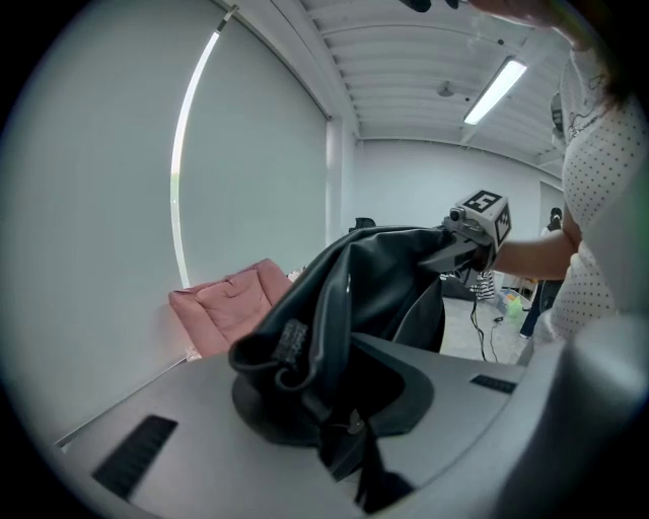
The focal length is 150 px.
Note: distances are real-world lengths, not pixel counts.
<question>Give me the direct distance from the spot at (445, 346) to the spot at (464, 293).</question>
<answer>The spot at (464, 293) lies at a distance from the spot at (445, 346) of about 1160 millimeters.</answer>
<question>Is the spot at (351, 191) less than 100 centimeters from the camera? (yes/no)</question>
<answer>No.</answer>
